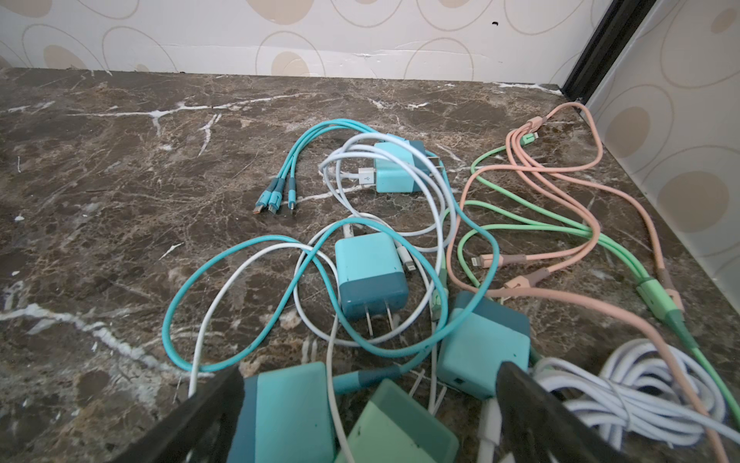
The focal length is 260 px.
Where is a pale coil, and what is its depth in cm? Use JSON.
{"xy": [639, 389], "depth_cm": 14.5}
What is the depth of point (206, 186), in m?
0.233
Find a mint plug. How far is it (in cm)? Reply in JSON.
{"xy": [397, 424], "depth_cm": 11.7}
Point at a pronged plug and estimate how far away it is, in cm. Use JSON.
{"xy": [370, 276], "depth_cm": 15.6}
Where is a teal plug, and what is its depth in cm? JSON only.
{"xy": [291, 412], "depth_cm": 11.9}
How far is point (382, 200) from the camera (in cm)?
22.7
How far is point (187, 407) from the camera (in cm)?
7.1
